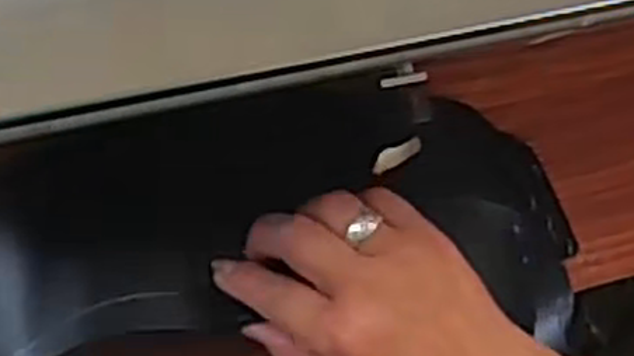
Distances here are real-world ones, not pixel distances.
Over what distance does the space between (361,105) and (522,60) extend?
0.126 metres

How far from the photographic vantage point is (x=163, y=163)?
20.92 inches

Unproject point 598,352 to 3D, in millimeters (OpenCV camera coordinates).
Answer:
(347, 216, 1320)

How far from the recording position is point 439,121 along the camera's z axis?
1.771 feet

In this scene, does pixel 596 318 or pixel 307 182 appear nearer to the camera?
pixel 307 182

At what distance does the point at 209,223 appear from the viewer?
53.1 centimetres

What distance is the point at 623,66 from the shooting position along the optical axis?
60.7cm

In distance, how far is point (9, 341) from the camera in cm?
49.3

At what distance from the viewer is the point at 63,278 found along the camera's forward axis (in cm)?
52.6

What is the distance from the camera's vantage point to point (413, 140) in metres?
0.534

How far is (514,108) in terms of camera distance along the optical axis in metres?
0.591

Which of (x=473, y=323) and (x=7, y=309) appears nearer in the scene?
(x=473, y=323)

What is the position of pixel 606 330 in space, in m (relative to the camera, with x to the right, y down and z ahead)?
(0.367, 0.193, 1.358)

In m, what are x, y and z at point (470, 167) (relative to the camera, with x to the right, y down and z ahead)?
(0.079, -0.005, 0.546)

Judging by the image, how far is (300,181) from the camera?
1.705 feet

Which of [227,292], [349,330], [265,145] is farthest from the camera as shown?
[265,145]

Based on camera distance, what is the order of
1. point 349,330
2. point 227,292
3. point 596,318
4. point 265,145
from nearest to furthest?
1. point 349,330
2. point 227,292
3. point 265,145
4. point 596,318

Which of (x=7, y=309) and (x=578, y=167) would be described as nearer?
(x=7, y=309)

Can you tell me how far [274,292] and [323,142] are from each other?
0.293ft

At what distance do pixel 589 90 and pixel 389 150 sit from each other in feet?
0.468

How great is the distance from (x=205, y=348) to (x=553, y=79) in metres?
0.261

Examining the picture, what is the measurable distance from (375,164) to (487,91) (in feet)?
0.335

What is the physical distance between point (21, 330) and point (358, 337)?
0.563 feet
